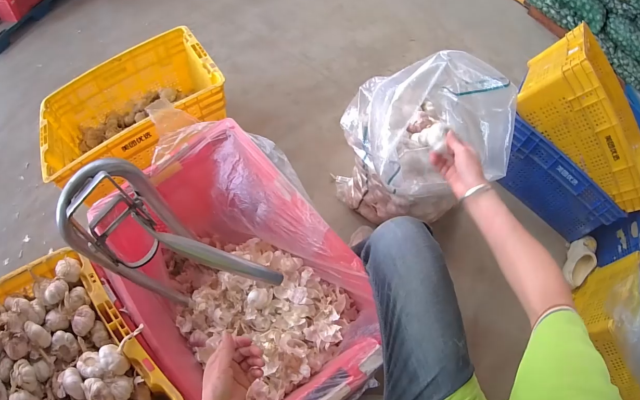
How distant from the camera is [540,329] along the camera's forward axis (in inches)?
11.32

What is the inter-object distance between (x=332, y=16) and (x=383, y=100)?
1222mm

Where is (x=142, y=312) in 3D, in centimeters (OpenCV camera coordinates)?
(-34.5, 22.5, 53.2)

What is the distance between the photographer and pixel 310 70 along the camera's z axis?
4.387 feet

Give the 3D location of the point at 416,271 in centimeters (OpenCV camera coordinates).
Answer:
(13.1, 9.9, 41.9)

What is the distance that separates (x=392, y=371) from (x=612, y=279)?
3.244ft

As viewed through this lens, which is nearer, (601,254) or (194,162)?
(194,162)

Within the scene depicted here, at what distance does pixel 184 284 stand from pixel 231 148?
38.5 cm

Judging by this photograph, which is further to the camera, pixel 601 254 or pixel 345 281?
pixel 601 254

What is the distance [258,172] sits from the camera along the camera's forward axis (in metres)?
0.671

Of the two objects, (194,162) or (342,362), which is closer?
(342,362)

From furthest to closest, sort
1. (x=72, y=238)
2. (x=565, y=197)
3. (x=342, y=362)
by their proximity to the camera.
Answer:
(x=565, y=197), (x=342, y=362), (x=72, y=238)

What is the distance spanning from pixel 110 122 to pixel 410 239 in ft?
3.675

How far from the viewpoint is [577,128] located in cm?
72.4

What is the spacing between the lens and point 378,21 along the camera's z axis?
4.945ft

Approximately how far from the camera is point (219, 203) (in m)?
0.715

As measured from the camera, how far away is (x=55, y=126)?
773 mm

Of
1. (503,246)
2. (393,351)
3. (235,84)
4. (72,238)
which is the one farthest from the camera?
(235,84)

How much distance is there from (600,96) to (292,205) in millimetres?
880

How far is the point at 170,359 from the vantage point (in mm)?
493

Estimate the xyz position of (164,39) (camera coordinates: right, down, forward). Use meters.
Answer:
(-0.541, -0.549, 0.911)

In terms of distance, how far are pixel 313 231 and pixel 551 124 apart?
799mm

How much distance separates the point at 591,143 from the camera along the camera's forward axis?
714 millimetres
